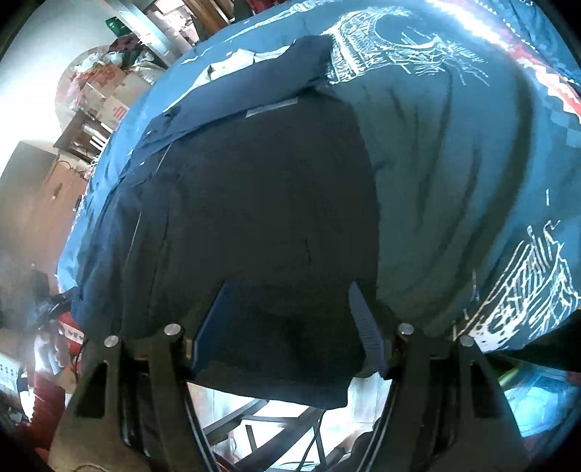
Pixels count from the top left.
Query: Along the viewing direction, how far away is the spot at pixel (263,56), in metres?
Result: Roughly 0.349 m.
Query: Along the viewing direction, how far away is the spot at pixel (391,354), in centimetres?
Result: The camera is 6.2 cm from the spot at pixel (391,354).
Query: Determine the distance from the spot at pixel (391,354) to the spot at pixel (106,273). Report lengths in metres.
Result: 0.406 m or so.
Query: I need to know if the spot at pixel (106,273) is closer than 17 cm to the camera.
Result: no
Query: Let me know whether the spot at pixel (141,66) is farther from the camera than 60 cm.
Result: yes
